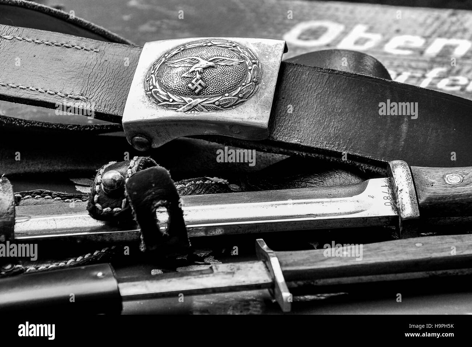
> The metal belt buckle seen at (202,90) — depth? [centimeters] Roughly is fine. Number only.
35
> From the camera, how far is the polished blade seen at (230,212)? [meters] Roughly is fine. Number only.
0.32
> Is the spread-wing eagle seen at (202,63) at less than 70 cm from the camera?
yes
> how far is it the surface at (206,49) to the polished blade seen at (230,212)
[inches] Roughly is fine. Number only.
3
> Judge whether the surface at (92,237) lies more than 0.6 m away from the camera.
no
